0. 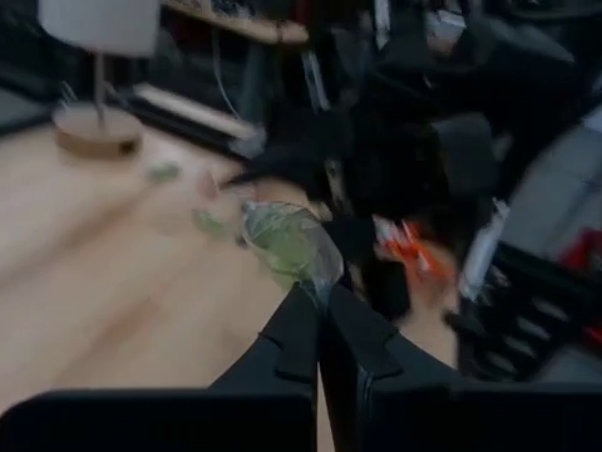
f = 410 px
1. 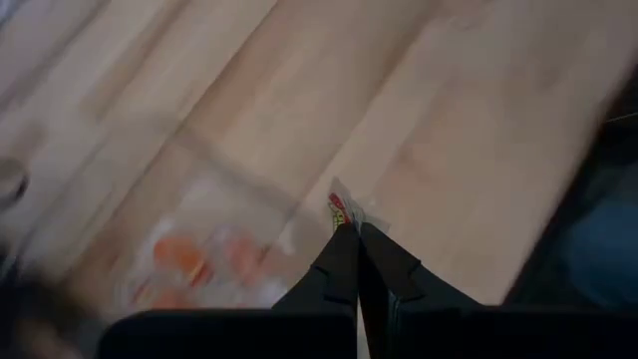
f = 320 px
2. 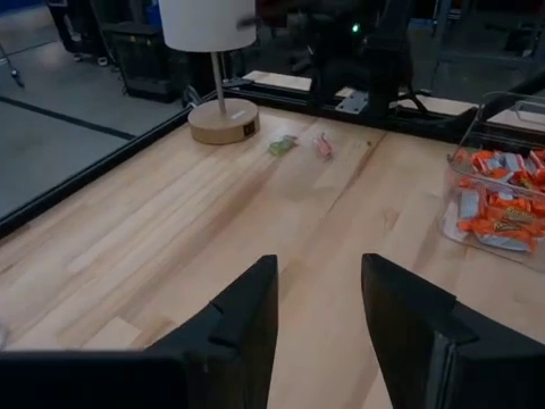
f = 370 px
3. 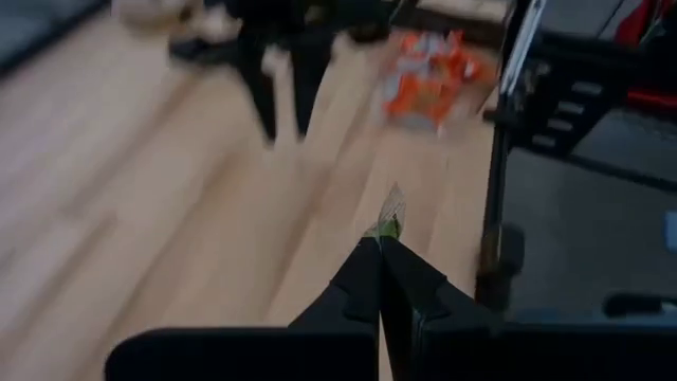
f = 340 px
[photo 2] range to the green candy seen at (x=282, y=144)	67.7 cm
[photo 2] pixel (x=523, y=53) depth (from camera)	263.1 cm
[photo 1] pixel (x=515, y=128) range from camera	31.2 cm
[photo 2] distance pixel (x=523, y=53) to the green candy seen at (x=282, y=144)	285.4 cm
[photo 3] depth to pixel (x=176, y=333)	3.5 cm
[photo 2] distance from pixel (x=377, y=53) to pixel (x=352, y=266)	37.2 cm
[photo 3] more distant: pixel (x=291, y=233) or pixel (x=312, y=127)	pixel (x=312, y=127)
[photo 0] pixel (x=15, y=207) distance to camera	48.1 cm
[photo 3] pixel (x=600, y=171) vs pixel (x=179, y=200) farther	pixel (x=600, y=171)
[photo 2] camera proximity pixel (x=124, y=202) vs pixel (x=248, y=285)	pixel (x=248, y=285)
